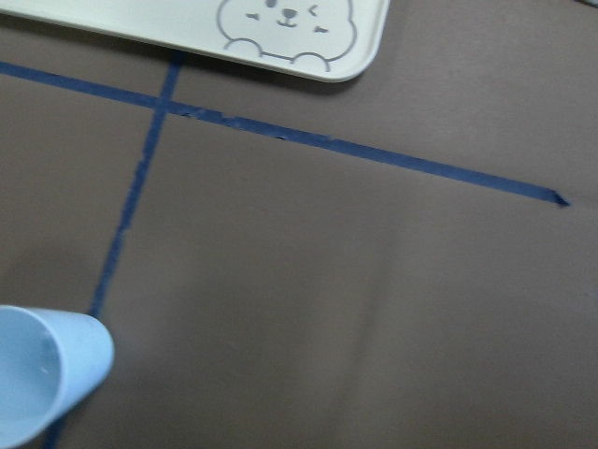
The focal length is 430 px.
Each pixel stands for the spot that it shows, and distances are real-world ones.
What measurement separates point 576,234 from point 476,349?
114 millimetres

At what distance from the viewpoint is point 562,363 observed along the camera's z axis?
1.014ft

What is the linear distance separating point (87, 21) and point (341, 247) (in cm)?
27.5

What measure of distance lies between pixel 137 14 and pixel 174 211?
16.6 cm

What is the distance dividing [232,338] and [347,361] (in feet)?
0.280

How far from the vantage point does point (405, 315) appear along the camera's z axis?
31.6 centimetres

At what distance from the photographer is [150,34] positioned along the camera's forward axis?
347 mm

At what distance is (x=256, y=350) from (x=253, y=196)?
0.114 metres

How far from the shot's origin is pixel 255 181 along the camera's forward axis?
1.087ft

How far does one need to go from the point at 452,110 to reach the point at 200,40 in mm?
207

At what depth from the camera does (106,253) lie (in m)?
0.326

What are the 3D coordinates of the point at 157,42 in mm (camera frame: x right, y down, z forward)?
(-112, -142, 341)

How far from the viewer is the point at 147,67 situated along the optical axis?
1.133 ft

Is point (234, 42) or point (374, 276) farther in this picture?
point (234, 42)

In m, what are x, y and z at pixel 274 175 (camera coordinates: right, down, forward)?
(-0.020, -0.037, 0.332)

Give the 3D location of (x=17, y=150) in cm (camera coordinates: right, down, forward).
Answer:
(-22.3, -5.7, 33.9)

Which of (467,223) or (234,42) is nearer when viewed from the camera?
(467,223)

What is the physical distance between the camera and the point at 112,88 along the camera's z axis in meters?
0.344

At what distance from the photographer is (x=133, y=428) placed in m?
0.309

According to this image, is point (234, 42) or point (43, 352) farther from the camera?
point (234, 42)

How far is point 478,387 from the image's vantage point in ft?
1.011
